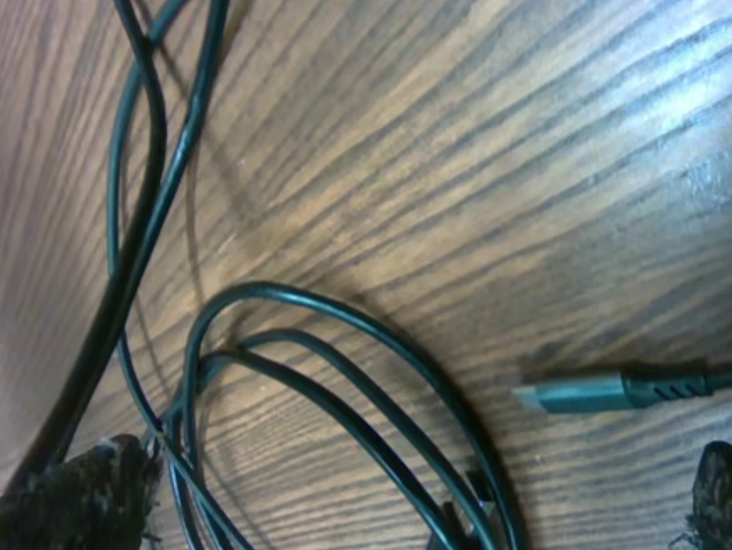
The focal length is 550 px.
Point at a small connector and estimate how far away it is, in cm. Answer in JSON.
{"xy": [645, 385], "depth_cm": 11.4}
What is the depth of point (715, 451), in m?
0.090
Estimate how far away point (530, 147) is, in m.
0.118
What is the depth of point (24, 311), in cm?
28.9
